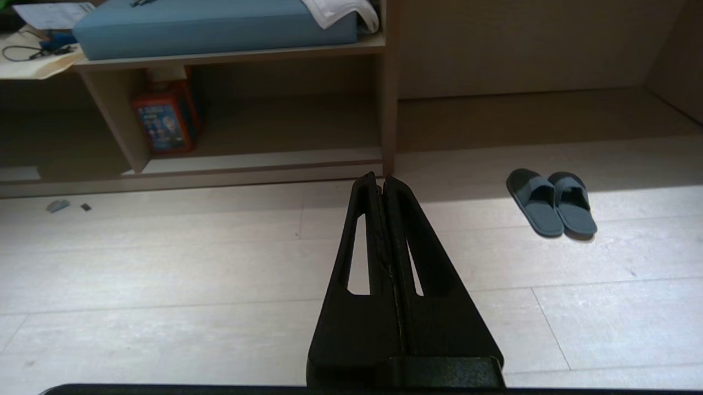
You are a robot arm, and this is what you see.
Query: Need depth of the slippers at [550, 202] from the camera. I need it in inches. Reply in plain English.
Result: The slippers at [550, 202] is at a depth of 40.2 inches.
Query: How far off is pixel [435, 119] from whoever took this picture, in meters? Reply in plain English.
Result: Looking through the camera, pixel [435, 119] is about 1.421 meters away.
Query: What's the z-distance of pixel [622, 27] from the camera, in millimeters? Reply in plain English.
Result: From the lens, pixel [622, 27] is about 1372 millimeters away.
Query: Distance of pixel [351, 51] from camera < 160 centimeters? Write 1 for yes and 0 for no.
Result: 1
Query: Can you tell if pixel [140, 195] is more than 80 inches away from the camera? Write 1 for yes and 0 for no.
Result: 0
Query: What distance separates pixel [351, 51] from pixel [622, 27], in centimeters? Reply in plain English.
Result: A straight line from pixel [351, 51] to pixel [622, 27] would be 118.9 centimeters long.
